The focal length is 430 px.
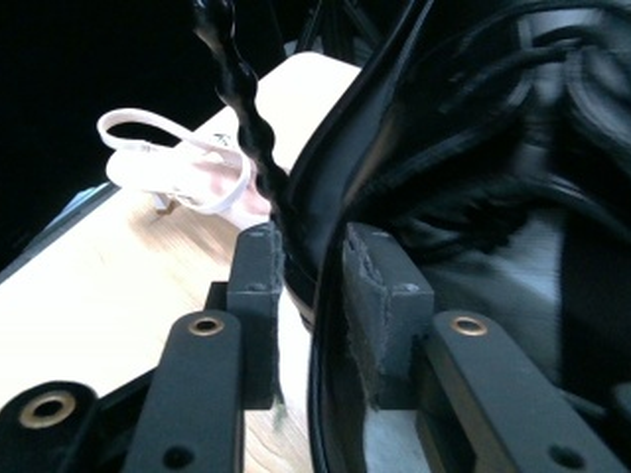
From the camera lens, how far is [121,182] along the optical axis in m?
0.35

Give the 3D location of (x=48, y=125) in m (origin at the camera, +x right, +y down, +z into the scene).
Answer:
(-0.584, -0.244, 0.884)

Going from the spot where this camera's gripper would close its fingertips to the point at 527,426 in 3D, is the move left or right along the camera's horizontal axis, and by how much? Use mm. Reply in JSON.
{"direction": "right", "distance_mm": 27}

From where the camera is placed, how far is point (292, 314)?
32.6 cm

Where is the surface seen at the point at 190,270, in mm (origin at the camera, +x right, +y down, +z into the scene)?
(-109, 30, 364)

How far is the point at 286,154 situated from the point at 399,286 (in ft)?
1.20

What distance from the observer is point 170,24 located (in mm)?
975

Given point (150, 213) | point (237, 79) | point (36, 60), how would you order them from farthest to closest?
point (36, 60) → point (150, 213) → point (237, 79)

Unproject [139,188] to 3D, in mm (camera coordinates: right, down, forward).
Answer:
(-151, -41, 354)

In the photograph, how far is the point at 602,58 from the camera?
0.331 ft

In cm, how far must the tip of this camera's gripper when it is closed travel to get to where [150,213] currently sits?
34.2

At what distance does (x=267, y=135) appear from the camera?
176 mm

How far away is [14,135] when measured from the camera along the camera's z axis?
2.769 feet

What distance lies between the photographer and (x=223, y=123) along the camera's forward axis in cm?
47.6

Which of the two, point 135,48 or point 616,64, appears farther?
point 135,48

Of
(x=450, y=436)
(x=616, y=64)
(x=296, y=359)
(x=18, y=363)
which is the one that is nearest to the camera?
(x=450, y=436)

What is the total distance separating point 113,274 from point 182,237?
7.1 cm

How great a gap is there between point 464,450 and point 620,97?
0.08 m

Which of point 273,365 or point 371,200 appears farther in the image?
point 371,200

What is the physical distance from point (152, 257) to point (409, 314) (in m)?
0.34

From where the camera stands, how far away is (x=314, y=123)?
17.75 inches

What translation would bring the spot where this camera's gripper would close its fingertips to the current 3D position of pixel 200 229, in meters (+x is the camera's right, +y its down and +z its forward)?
(-0.106, -0.013, 0.278)

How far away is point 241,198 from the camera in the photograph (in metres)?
0.33

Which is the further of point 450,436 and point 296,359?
point 296,359

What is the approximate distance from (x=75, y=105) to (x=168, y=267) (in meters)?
0.75

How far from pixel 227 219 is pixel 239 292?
0.947 feet

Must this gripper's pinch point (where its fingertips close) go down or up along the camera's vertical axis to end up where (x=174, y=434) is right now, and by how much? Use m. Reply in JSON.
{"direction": "down", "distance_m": 0.017}
